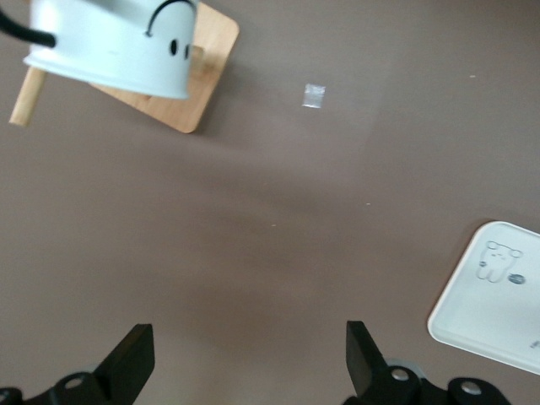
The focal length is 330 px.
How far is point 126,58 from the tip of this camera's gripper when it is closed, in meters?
0.160

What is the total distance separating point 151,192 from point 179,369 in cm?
31.5

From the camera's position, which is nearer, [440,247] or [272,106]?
[272,106]

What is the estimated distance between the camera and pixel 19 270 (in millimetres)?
521

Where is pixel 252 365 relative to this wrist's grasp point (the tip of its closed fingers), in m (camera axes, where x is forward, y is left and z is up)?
(0.397, 0.024, -0.213)

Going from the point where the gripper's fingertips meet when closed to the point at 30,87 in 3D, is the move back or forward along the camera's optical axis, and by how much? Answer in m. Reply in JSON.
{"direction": "forward", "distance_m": 0.059}

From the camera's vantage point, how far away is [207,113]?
1.495ft

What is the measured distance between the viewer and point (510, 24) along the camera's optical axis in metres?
0.422

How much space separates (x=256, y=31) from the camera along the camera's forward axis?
428mm

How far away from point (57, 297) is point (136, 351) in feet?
1.667

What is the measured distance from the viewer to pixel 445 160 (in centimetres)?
46.8

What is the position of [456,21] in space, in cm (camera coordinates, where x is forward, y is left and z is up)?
(42.2, -23.9, 24.1)

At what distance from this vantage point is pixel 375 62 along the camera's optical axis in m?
0.436

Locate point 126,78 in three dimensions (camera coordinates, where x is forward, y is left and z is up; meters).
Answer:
(0.181, 0.082, 0.071)

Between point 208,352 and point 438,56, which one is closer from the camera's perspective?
point 438,56

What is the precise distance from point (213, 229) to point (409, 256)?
0.305 meters

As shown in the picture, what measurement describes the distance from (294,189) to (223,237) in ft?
0.430

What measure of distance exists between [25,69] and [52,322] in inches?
15.66

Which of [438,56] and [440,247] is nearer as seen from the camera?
[438,56]

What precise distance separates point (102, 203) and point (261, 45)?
32.5 cm

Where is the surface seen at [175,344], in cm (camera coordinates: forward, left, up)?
(55.2, 16.6, -23.5)

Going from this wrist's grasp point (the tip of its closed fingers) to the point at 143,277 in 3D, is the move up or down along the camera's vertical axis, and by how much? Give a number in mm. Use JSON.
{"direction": "down", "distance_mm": 51}

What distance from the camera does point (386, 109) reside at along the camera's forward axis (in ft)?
1.481

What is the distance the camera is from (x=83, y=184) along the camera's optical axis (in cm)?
48.3

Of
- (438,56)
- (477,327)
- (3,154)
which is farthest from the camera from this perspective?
(477,327)

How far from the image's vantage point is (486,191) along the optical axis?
47.9 centimetres

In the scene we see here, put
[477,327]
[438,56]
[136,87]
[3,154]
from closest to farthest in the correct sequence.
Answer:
[136,87] → [438,56] → [3,154] → [477,327]
